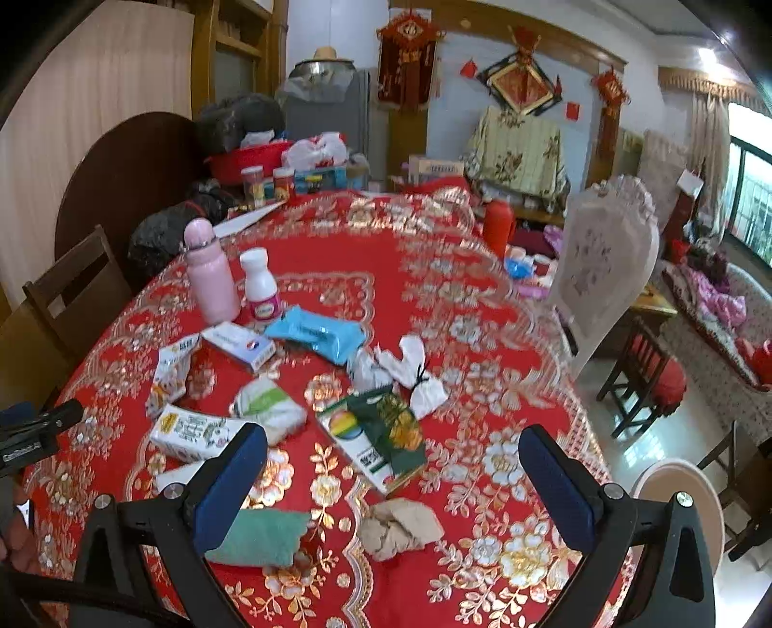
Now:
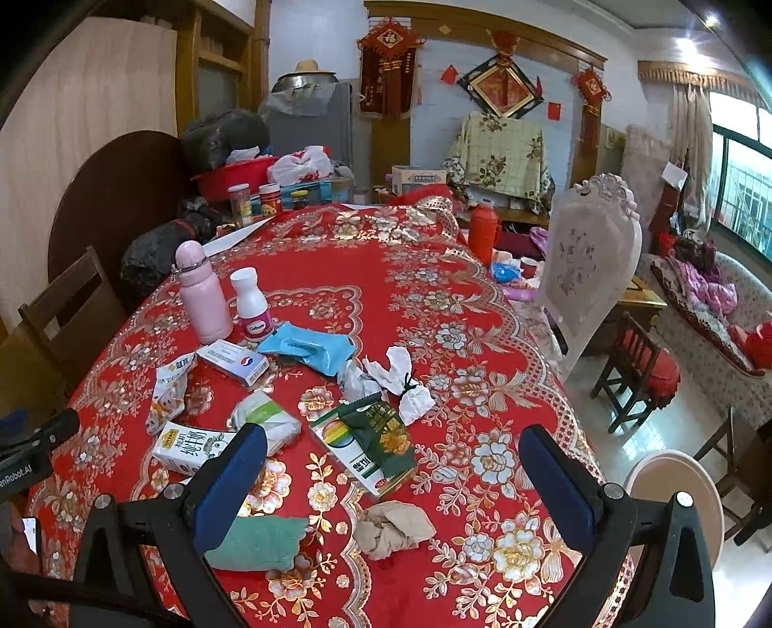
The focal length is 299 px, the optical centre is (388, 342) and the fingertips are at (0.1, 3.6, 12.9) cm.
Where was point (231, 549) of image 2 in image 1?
[227, 542]
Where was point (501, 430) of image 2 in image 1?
[513, 429]
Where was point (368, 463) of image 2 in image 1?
[376, 457]
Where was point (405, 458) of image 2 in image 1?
[416, 454]
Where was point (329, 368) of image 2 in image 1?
[339, 356]
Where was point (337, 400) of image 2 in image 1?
[346, 390]
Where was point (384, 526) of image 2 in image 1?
[390, 525]
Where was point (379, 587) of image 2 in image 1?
[381, 588]
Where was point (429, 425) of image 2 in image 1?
[441, 421]
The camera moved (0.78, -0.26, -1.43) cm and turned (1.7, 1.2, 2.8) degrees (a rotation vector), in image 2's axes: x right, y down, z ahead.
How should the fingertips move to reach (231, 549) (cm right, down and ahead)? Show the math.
Same point in image 1: (227, 542)
Lens distortion: too large to triangulate
Estimated depth ≈ 17.7 cm
Right of the camera ≈ -13.0 cm
Down from the camera ≈ 17.1 cm
From the fingertips = (right, down, depth) − fingertips = (-13.0, 17.1, 17.7) − (0.1, 3.6, 12.9) = (-13.1, 13.5, 4.8) cm
Would the fingertips close on that exact spot? no
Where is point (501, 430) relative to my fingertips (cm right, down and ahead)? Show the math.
Same point in image 1: (513, 429)
Lens distortion: too large to triangulate
Estimated depth ≈ 31.5 cm
Right of the camera ≈ 13.0 cm
Down from the camera ≈ 10.0 cm
From the fingertips = (right, down, depth) − fingertips = (13.0, 10.0, 31.5) − (0.1, 3.6, 12.9) = (12.9, 6.4, 18.6) cm
Would the fingertips close on that exact spot? no
